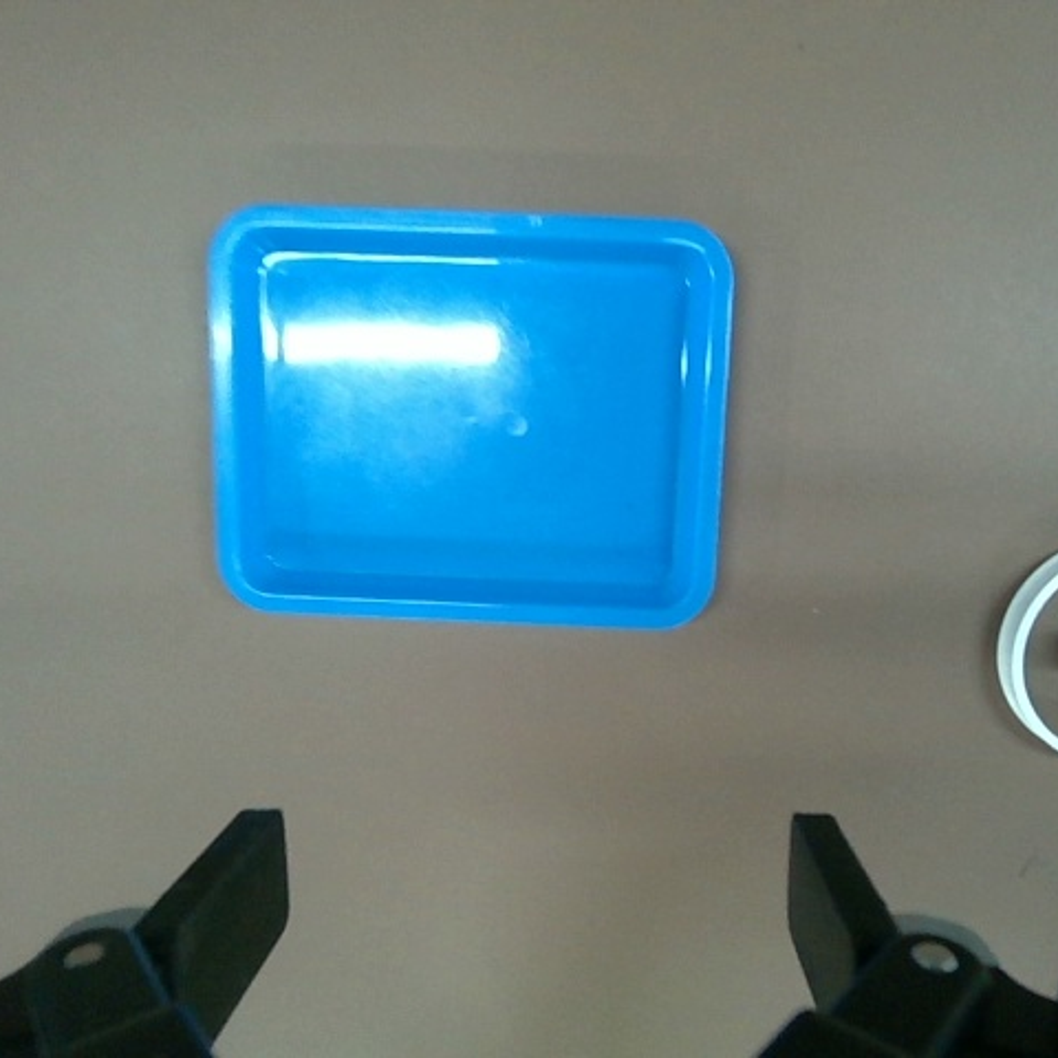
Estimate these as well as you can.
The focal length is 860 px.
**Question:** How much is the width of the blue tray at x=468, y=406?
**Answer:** 335 mm

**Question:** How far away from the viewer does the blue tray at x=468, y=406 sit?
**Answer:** 579 mm

